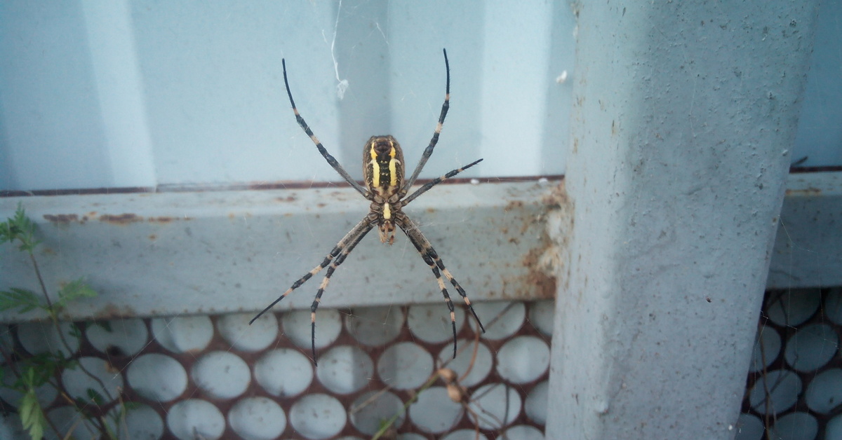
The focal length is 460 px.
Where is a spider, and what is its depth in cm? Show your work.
Position in the image: (382, 209)
Edge pixels: (314, 363), (443, 50)
Size in pixels = √((443 − 314)² + (363 − 50)²) = 339 px
True size ≈ 6.4 cm
Distance = focal length × true size / size in pixels = 460 × 6.4 / 339 = 8.7 cm
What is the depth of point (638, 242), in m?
0.071
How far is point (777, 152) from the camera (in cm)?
6.7
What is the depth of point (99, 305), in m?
0.082
